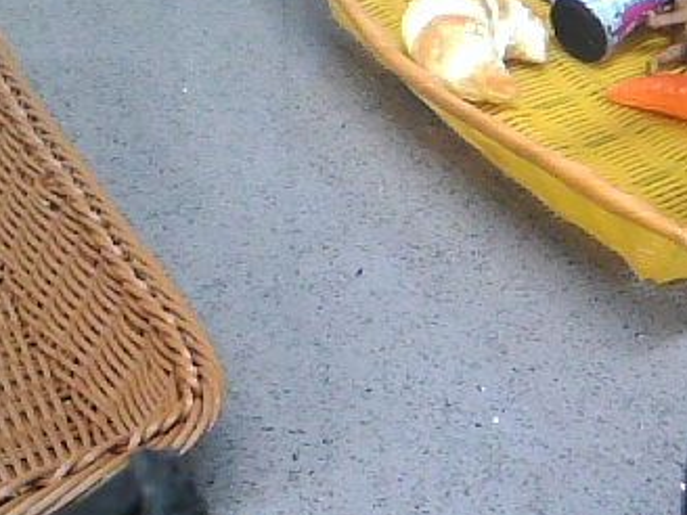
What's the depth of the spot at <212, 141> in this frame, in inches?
22.8 in.
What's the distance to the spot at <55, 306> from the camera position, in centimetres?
42.5 cm.
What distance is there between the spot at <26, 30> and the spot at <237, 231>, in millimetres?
240 mm.
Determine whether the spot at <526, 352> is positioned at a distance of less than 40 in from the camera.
Yep.
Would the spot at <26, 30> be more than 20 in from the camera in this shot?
Yep.
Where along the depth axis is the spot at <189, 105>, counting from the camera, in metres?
0.606 m.
